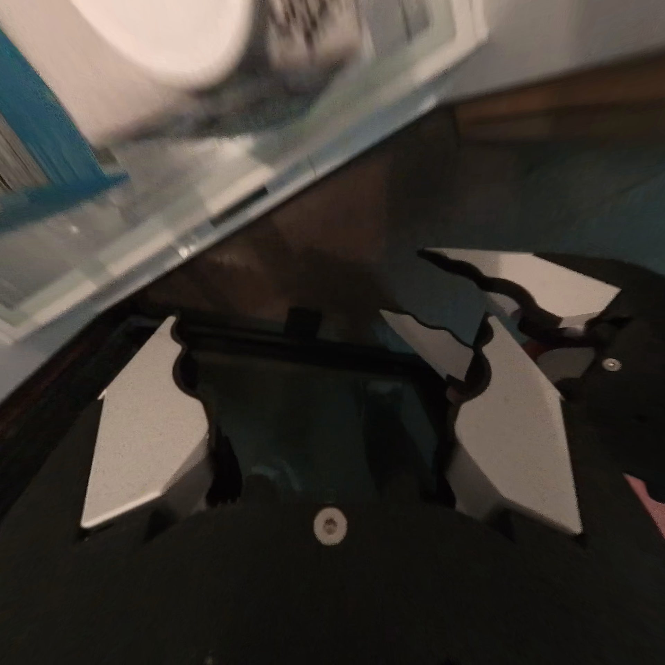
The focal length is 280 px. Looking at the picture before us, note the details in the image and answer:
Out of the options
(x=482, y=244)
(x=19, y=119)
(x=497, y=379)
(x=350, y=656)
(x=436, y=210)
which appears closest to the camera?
(x=350, y=656)

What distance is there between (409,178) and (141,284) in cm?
47.7

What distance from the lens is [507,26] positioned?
0.196 metres

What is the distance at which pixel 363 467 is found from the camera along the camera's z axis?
61.1 cm

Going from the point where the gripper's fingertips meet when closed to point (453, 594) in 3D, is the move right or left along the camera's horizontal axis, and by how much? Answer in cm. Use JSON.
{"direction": "right", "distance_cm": 1.8}

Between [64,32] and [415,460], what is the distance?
2.173ft

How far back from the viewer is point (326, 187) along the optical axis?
19.44 inches

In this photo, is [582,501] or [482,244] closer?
[582,501]

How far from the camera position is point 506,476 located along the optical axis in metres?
0.060

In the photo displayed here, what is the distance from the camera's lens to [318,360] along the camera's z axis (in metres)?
0.620

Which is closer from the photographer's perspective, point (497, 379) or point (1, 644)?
point (1, 644)

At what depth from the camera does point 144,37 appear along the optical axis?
0.056 meters

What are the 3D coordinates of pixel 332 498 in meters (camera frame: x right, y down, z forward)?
(0.000, 0.345, 0.579)

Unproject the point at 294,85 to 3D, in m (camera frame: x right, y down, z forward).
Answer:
(-0.014, -0.087, 0.099)

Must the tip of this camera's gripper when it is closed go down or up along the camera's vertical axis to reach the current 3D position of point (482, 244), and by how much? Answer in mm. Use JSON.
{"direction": "up", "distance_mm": 173}

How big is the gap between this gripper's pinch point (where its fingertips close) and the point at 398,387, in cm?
50.9

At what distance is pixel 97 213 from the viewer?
26.8cm

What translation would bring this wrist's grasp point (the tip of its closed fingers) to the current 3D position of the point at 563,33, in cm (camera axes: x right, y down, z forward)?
(13.7, -16.2, 1.4)

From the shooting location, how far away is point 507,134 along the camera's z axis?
0.305 m

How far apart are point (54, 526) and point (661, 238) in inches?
39.98

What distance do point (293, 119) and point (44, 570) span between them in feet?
0.852

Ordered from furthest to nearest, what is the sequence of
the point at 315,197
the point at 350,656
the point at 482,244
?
the point at 482,244, the point at 315,197, the point at 350,656

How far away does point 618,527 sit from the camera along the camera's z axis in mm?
52

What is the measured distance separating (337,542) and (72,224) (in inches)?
14.39

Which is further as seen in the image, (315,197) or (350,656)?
(315,197)

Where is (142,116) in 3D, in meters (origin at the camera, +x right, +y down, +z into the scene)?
(-0.046, -0.053, 0.068)

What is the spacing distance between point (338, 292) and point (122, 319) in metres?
0.393
